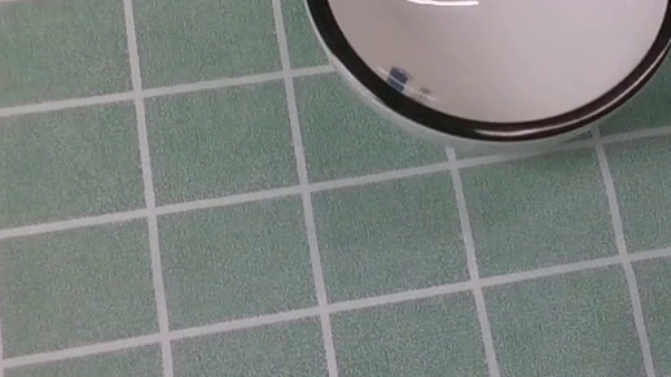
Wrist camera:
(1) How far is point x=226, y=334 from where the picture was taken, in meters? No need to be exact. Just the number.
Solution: 0.35
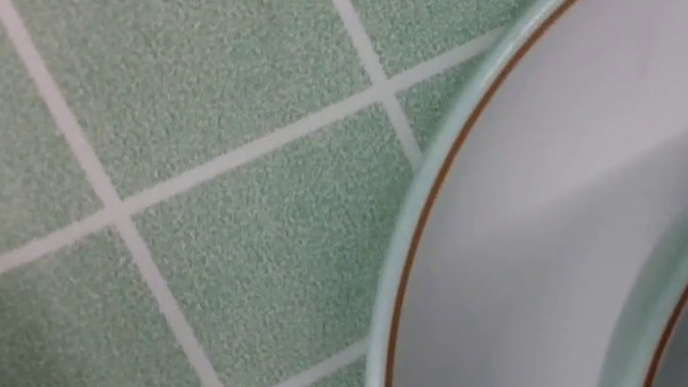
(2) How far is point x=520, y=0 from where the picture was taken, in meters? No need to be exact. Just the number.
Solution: 0.15
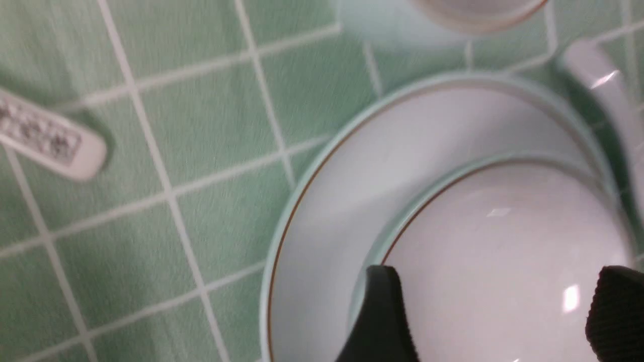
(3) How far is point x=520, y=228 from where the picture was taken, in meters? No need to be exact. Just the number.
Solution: 0.20
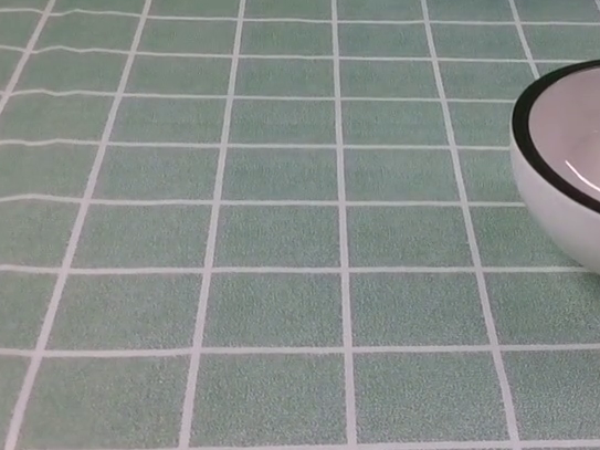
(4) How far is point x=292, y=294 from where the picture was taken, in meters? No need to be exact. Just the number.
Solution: 0.34
